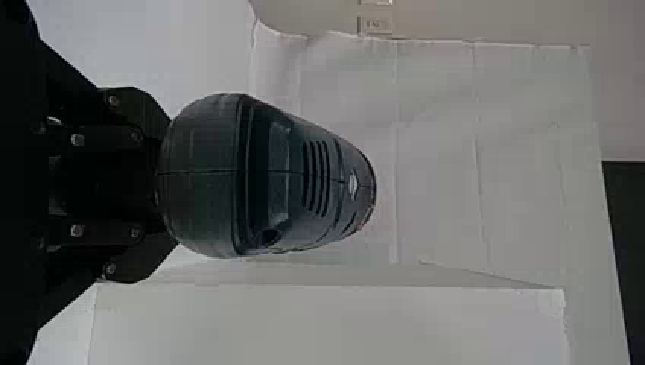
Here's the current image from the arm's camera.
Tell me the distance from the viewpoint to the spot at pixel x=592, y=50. ~40.7 inches
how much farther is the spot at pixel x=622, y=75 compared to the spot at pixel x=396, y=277 ~27.7 inches
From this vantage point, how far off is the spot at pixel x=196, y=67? ~20.4 inches
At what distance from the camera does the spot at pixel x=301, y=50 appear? ~37.8 inches
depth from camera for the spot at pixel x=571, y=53 ~38.9 inches
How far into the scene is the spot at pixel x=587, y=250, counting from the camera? ~34.7 inches
